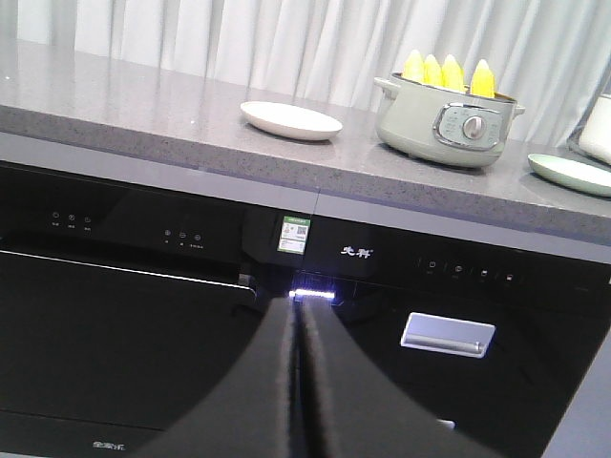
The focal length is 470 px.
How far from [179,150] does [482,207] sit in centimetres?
48.9

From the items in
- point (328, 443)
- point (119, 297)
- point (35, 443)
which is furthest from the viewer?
point (35, 443)

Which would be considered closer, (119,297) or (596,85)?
(119,297)

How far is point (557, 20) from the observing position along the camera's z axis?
126.3cm

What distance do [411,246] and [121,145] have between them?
497mm

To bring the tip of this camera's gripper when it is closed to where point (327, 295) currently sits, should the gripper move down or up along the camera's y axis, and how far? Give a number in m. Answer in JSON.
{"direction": "down", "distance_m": 0.124}

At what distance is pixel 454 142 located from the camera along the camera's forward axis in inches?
32.35

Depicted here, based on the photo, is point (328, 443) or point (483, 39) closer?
point (328, 443)

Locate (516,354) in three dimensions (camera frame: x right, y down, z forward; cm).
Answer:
(42.1, 27.6, 90.0)

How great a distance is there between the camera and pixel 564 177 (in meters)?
0.89

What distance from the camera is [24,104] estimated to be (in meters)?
0.71

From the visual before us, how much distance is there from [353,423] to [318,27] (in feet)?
4.30

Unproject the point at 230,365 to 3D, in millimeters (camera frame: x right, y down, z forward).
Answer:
(-117, 292, 880)

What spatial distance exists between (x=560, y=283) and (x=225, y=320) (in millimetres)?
597

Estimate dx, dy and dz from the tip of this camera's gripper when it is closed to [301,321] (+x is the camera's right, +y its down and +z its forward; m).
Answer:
(0.001, -0.006, -0.018)

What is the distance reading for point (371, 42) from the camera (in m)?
1.26

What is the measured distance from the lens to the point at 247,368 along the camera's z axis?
8.3 centimetres

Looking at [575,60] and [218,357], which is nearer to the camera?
[218,357]

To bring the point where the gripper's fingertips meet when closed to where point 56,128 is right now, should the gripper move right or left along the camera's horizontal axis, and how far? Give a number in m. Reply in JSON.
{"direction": "left", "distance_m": 0.351}

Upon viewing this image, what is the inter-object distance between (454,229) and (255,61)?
773 millimetres

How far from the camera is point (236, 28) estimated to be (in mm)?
1256

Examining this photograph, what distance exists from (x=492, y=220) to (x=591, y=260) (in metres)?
0.21

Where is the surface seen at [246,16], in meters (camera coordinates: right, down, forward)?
(-0.123, -0.506, 1.244)

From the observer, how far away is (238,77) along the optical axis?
1.31 metres

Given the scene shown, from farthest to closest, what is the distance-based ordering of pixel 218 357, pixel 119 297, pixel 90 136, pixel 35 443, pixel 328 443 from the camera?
1. pixel 35 443
2. pixel 218 357
3. pixel 119 297
4. pixel 90 136
5. pixel 328 443

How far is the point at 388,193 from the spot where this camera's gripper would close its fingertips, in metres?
0.65

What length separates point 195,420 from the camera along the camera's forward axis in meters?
0.07
